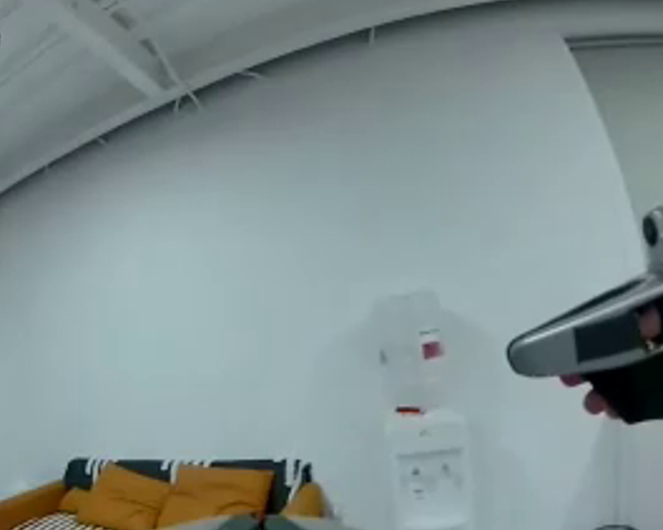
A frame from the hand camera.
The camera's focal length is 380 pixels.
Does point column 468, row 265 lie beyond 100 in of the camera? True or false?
false

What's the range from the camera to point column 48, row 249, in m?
The camera is 2.328 m from point column 48, row 249.

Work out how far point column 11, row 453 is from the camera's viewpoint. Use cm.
Approximately 209.2 cm.

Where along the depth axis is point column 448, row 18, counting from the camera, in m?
About 2.029 m from the camera.

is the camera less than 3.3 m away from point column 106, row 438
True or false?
true

